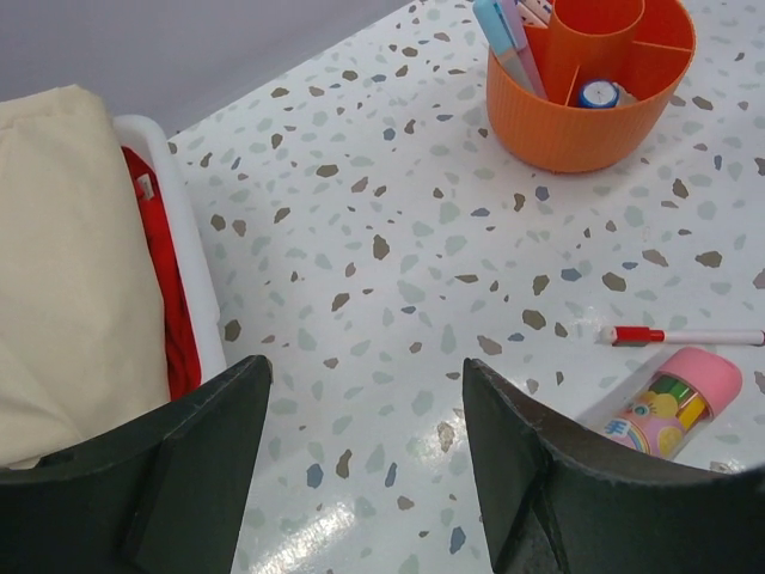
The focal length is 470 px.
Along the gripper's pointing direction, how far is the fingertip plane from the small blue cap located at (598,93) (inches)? ~9.7 in
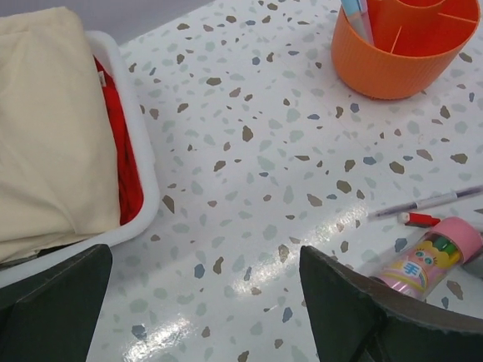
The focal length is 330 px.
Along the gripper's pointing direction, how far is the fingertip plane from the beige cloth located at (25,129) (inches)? ~6.1 in
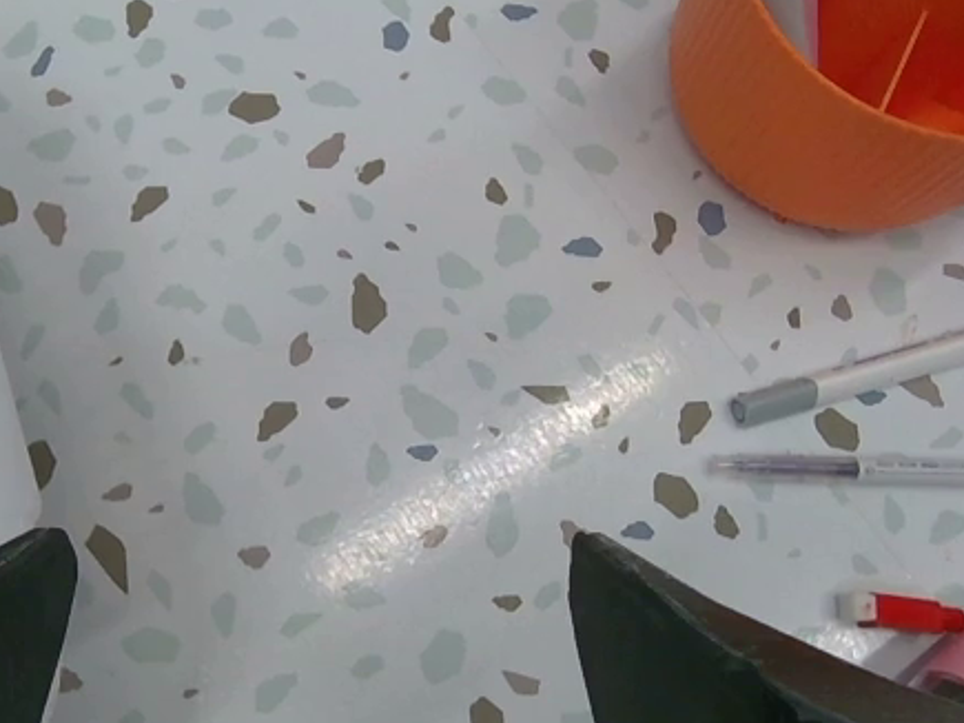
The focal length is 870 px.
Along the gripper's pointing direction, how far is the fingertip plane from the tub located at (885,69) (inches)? ~8.9 in
